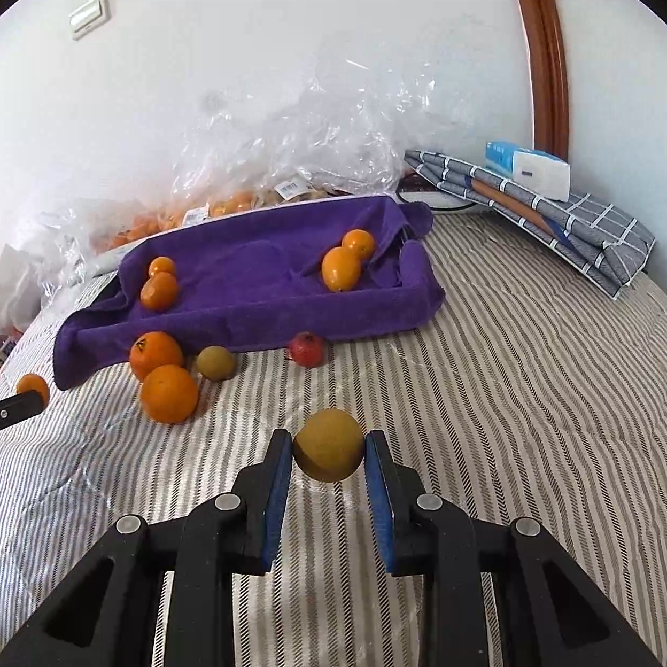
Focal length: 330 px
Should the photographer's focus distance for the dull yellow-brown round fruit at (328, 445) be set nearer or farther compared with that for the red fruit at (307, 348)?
nearer

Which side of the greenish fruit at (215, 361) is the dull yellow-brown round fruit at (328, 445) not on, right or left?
left

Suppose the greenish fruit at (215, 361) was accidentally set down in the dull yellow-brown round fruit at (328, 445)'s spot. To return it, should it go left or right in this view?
left

